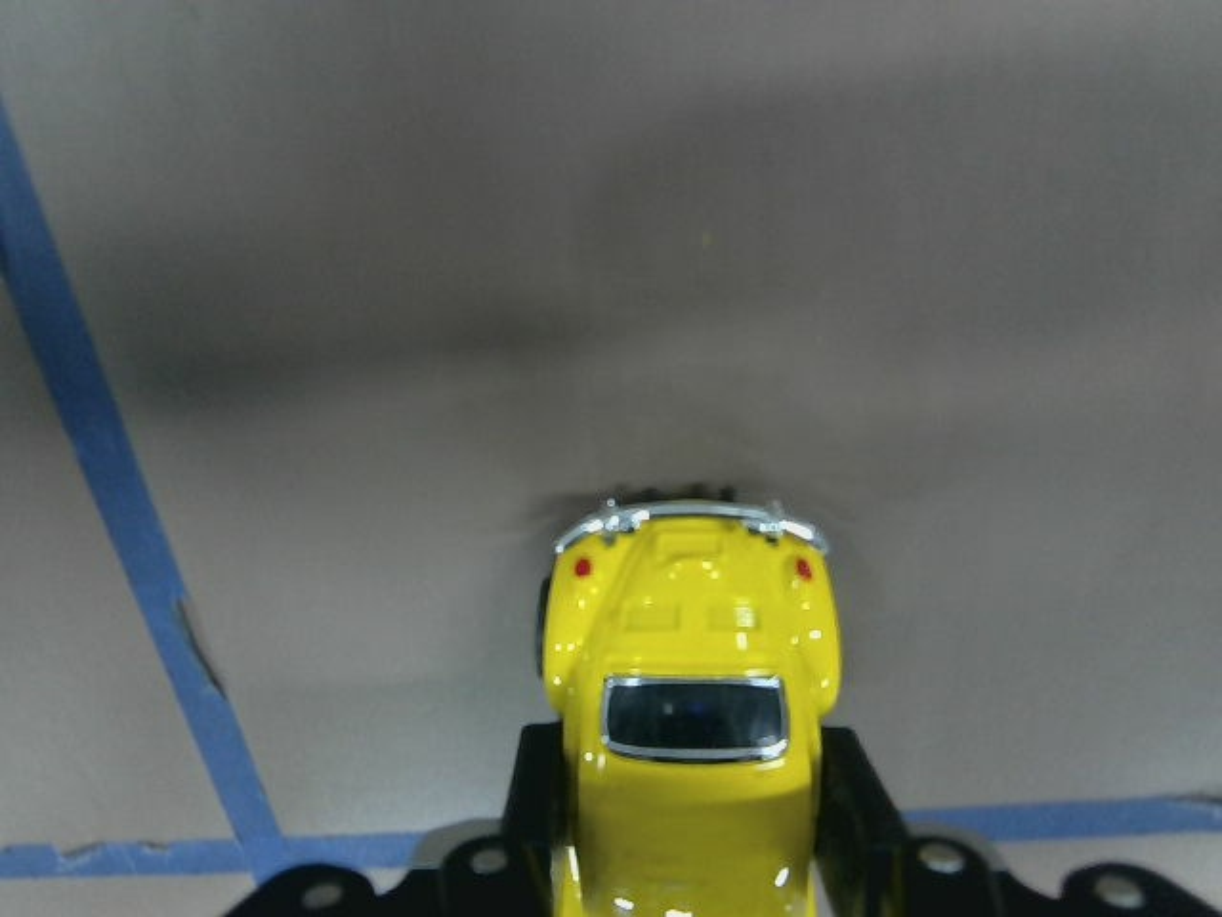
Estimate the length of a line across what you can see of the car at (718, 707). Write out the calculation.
True span ≈ 4.1 cm
Opposite edges: (554, 707), (831, 707)
Span in pixels = 831 - 554 = 277 px
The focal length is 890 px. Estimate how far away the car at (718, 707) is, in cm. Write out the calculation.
Distance from the camera = focal length × true span / span in pixels = 890 × 4.1 / 277 = 13.2 cm
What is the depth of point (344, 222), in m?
0.129
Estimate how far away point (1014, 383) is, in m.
0.135
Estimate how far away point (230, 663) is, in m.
0.166
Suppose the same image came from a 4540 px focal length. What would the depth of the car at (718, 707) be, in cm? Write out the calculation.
Distance from the camera = focal length × true span / span in pixels = 4540 × 4.1 / 277 = 67.2 cm
